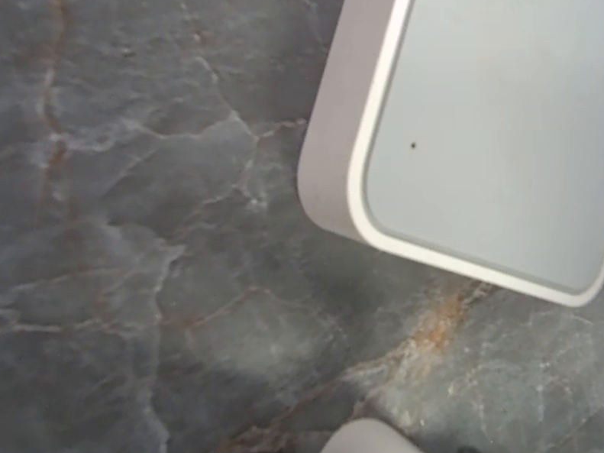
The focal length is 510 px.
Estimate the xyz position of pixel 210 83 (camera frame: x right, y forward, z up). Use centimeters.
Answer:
(-1.6, 9.4, 2.4)

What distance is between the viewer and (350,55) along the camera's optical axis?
9.1cm

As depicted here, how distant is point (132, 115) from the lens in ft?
0.294

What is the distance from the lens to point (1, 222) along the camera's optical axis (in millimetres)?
85

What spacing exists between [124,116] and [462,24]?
0.196 feet

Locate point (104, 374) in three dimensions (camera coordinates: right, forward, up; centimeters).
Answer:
(-3.3, 9.4, -2.3)

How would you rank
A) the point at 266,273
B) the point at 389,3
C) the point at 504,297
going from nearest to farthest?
the point at 389,3
the point at 266,273
the point at 504,297

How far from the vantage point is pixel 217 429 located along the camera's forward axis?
0.103 m

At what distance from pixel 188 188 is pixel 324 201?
2.4cm

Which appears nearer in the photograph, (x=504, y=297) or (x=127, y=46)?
(x=127, y=46)

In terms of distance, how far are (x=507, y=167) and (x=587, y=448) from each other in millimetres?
99

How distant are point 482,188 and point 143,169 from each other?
60mm

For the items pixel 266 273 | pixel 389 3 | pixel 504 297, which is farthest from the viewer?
pixel 504 297

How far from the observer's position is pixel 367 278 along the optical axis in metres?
0.111

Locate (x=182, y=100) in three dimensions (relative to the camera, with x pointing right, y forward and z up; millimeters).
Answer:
(-20, 92, 21)

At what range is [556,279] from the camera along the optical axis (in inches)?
4.04

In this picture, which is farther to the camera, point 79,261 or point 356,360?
point 356,360

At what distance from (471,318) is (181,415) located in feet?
0.224

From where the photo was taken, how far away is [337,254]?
10.8cm

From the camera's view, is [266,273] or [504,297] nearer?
[266,273]

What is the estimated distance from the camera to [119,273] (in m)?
0.092

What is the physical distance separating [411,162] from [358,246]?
0.091 feet

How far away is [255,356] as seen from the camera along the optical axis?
10.4 centimetres
